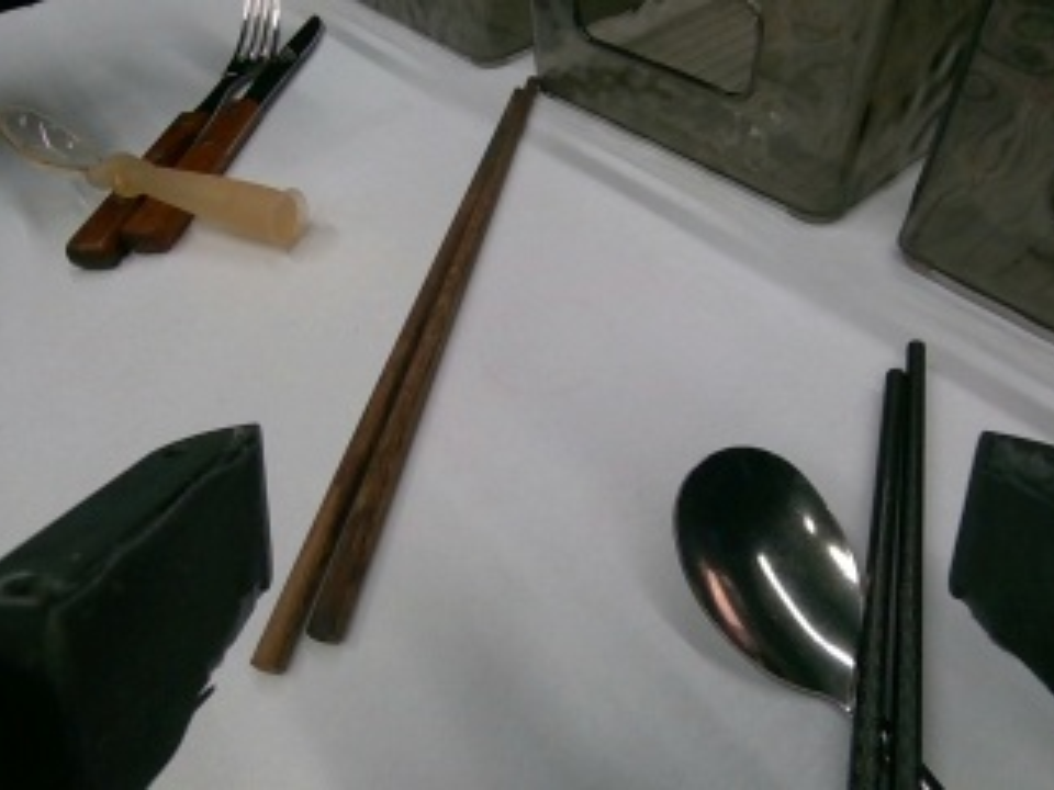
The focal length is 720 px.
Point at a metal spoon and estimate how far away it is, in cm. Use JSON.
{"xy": [765, 557], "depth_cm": 14.3}
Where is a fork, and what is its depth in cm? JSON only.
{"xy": [97, 248], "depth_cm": 24.8}
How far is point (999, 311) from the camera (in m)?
0.194
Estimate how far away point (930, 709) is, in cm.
13.1
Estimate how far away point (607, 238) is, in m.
0.235
